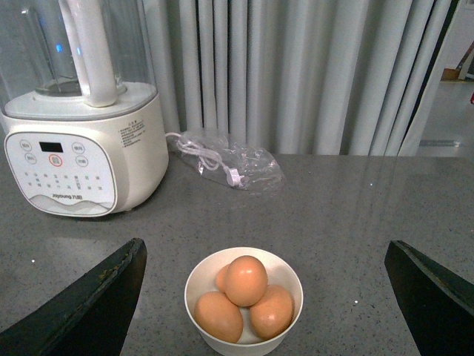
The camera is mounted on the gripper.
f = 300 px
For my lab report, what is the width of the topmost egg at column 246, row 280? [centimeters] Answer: 4.0
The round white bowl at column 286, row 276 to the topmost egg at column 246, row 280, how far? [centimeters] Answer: 6.6
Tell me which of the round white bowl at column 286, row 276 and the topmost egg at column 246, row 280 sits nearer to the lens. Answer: topmost egg
